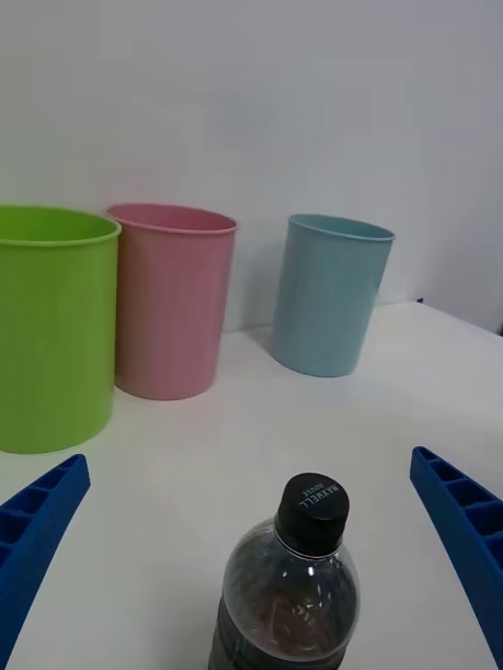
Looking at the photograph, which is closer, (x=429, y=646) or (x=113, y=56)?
(x=429, y=646)

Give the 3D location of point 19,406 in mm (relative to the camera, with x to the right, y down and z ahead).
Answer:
(-224, 69, 413)

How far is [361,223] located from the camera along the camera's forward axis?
708 millimetres

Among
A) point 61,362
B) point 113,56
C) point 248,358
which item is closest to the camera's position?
point 61,362

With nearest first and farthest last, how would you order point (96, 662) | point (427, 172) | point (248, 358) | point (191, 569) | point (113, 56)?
point (96, 662)
point (191, 569)
point (113, 56)
point (248, 358)
point (427, 172)

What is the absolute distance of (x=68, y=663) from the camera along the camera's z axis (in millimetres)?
268

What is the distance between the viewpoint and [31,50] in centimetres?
45.4

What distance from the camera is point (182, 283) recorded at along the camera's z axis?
0.49 meters

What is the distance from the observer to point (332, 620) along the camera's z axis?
18.6 centimetres

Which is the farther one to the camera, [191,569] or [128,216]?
[128,216]

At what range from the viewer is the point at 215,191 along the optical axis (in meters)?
0.65

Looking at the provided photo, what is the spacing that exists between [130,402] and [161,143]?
0.34 meters

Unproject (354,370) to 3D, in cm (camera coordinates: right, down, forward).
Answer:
(16.8, 5.7, 70.1)

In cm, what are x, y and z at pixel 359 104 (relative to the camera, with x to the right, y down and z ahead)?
(18.4, -39.0, 73.0)

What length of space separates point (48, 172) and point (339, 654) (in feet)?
1.77

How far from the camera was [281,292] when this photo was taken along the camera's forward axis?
2.205 ft

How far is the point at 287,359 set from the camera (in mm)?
680

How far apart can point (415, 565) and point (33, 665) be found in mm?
298

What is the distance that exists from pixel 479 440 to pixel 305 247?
1.135 feet

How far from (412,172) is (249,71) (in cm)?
43.7

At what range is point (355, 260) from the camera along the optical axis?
59.1cm

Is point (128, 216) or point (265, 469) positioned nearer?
point (265, 469)

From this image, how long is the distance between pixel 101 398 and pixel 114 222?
0.623ft
